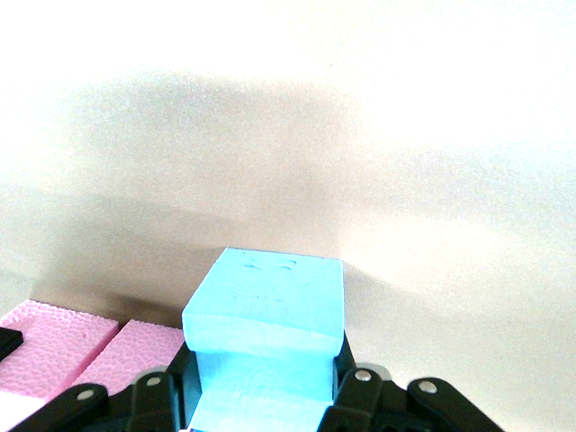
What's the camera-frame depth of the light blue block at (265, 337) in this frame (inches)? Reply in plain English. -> I'd say 4.9 in.
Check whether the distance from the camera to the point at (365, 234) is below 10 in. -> yes
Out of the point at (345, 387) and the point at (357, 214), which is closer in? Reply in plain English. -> Going with the point at (345, 387).
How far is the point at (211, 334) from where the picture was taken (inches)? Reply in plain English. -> Estimated at 4.9 in.
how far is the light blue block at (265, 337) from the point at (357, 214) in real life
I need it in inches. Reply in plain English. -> Roughly 2.9 in.
